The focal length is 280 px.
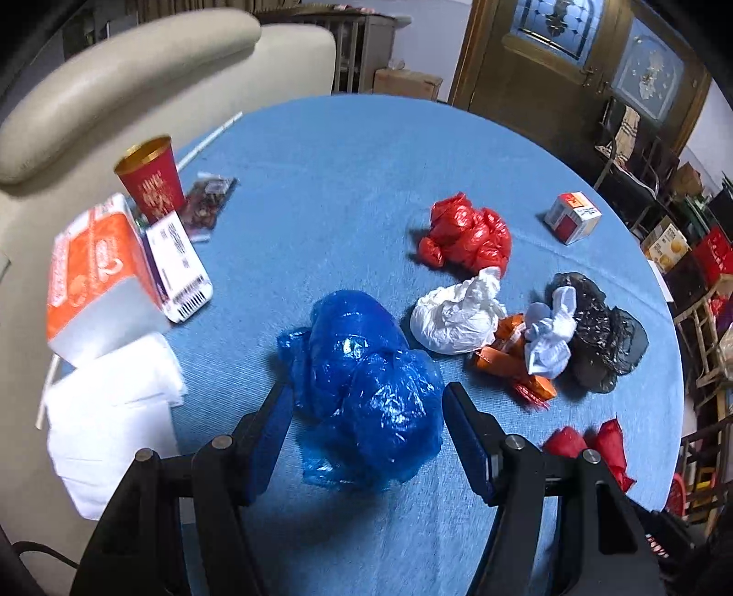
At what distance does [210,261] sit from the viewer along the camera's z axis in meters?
0.218

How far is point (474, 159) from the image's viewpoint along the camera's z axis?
355 millimetres

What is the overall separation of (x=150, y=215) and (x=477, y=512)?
1.264ft

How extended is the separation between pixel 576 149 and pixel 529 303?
2720mm

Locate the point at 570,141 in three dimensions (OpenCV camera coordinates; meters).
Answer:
(1.827, -1.549, 1.644)

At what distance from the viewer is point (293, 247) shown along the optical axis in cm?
23.2

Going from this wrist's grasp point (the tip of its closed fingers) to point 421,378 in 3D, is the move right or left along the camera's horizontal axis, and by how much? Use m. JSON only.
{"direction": "right", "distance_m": 0.026}

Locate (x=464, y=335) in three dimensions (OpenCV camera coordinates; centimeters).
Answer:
(6.0, 1.3, 16.4)

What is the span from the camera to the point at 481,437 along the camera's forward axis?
79 mm

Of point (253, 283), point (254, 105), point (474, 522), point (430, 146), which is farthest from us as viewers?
point (254, 105)

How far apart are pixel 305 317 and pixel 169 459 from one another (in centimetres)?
14.3

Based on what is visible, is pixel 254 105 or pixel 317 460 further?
pixel 254 105

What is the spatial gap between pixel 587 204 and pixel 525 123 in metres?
2.384

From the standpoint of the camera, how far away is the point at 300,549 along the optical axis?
12.2 cm

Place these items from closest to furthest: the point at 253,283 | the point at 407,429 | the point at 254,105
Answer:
the point at 407,429 < the point at 253,283 < the point at 254,105

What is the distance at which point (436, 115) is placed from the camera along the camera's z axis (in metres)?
0.443

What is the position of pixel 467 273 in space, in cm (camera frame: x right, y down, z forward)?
(8.9, -3.6, 23.4)

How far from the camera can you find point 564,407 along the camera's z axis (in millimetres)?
180

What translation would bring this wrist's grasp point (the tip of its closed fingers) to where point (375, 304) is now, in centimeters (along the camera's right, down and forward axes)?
(0.5, -4.0, 1.6)

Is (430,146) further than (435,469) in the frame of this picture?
Yes

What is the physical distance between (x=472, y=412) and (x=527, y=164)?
486 millimetres

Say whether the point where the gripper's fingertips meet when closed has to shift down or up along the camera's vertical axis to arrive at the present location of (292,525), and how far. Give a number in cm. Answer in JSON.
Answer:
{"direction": "down", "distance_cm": 9.1}

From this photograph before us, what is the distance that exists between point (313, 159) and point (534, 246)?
0.283 meters

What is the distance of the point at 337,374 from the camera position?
123mm

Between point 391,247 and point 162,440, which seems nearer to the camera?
point 162,440

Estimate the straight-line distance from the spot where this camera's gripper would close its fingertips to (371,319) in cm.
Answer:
3.3

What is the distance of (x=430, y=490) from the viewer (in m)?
0.148
